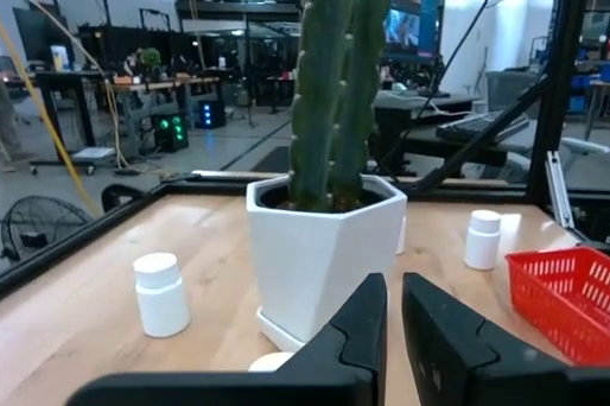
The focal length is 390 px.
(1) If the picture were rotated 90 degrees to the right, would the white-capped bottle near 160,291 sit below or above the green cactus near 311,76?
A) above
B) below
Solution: A
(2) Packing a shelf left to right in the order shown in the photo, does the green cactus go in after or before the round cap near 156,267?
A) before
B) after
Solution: B
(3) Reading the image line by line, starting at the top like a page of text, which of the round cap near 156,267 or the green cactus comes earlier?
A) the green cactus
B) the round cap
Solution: A
